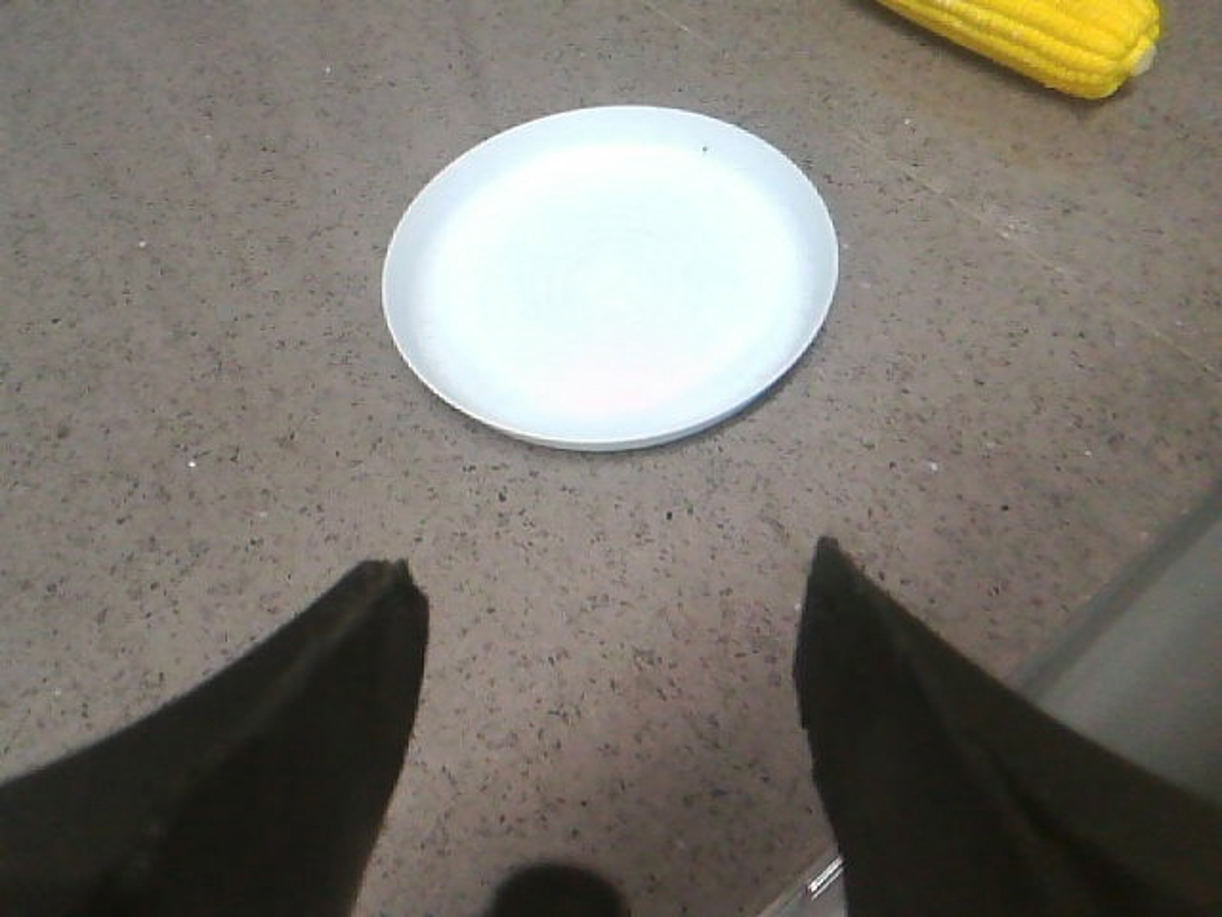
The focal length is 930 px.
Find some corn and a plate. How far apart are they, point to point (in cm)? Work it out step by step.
Corn: at (1079, 46), depth ≈ 41.3 cm
Plate: at (608, 276), depth ≈ 39.1 cm
Gap across the image ≈ 23.0 cm
Depth gap = 41.3 - 39.1 = 2.2 cm
Straight-line distance = sqrt(gap across the image^2 + depth gap^2) = sqrt(23.0^2 + 2.2^2) = 23.1 cm
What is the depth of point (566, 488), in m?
0.339
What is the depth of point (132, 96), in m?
0.500
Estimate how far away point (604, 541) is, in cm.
32.6
